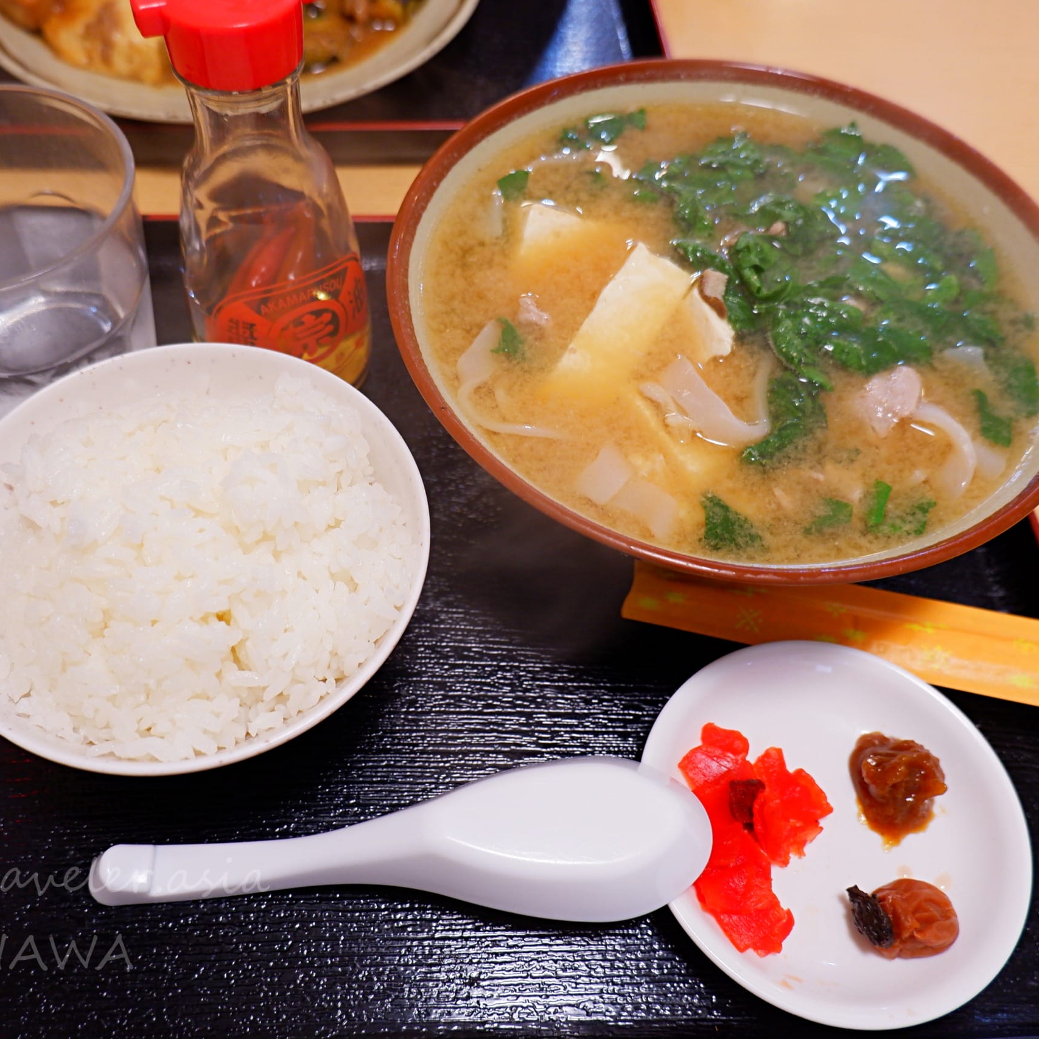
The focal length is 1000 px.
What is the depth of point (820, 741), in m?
0.275
